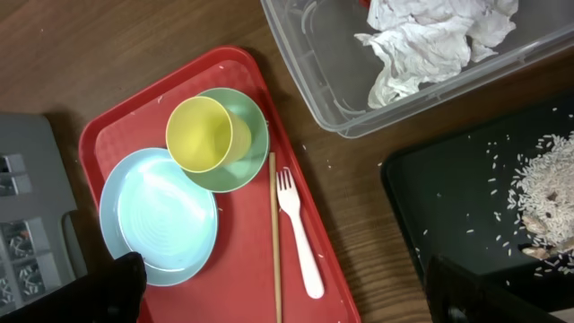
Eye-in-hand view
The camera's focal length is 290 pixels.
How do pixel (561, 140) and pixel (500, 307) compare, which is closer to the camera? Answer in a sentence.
From the camera's viewpoint, the closer of pixel (561, 140) and pixel (500, 307) is pixel (500, 307).

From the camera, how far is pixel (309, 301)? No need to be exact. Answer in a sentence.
Pixel (309, 301) lies at roughly 356 millimetres from the camera.

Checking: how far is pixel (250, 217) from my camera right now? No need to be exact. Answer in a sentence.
In this image, the depth of pixel (250, 217) is roughly 373 millimetres.

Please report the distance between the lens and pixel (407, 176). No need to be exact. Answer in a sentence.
The camera sees pixel (407, 176) at a depth of 328 millimetres.

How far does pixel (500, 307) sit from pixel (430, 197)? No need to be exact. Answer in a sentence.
A straight line from pixel (430, 197) to pixel (500, 307) would be 284 millimetres long.

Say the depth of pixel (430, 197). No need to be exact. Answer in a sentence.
The image puts pixel (430, 197) at a depth of 322 millimetres.

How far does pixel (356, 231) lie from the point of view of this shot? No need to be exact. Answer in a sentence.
Relative to the camera, pixel (356, 231) sits at a depth of 344 millimetres.

